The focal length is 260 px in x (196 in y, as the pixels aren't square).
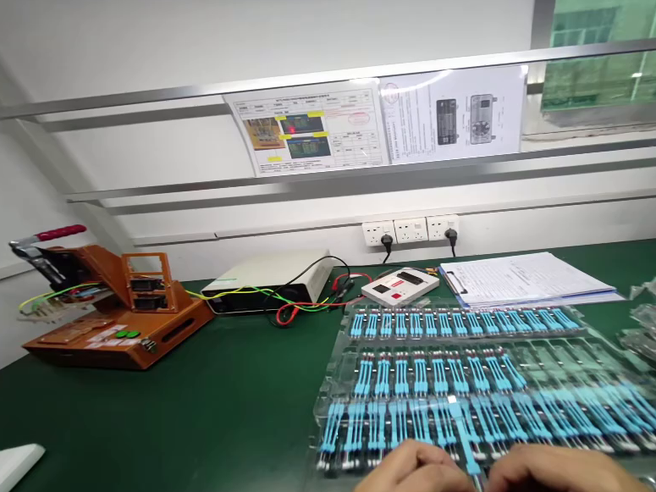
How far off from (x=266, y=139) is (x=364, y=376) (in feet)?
2.022

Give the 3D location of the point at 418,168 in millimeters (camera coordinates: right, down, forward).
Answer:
(228, -261, 637)

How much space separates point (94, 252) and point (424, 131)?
69.1cm

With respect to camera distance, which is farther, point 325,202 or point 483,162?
point 325,202

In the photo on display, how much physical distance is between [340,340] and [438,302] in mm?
204

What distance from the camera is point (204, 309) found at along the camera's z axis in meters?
0.625

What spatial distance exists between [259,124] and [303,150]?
0.340 ft

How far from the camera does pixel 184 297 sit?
0.597 meters

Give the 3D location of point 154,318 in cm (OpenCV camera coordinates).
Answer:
(-31.5, 18.1, 59.2)

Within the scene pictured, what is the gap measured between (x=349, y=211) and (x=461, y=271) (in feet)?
1.223

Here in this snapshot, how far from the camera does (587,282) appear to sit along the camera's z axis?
444 millimetres

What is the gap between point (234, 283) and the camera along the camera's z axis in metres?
0.612

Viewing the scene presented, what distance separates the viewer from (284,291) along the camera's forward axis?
555 millimetres

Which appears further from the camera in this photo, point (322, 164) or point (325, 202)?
point (325, 202)

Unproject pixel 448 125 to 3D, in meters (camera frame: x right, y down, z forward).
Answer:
(0.247, -0.330, 0.507)

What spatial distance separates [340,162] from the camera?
59.9cm

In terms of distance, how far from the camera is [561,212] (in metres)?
0.657

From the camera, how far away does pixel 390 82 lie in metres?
0.496

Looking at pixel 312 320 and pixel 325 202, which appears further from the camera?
pixel 325 202

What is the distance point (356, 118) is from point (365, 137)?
0.047 metres

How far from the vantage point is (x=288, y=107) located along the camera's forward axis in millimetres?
564
